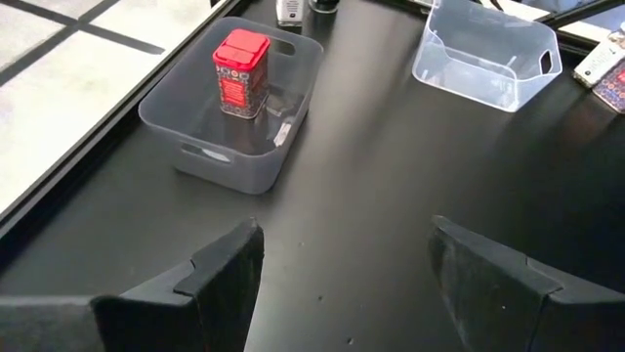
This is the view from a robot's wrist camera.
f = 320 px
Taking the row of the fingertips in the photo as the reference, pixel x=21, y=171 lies above it.
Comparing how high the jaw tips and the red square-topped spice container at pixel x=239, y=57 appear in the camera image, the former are lower.
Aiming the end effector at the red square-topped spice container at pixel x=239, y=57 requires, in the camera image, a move up.
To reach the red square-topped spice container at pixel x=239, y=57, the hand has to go left.
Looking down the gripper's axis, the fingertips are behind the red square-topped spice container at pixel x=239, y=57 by 277 millimeters.
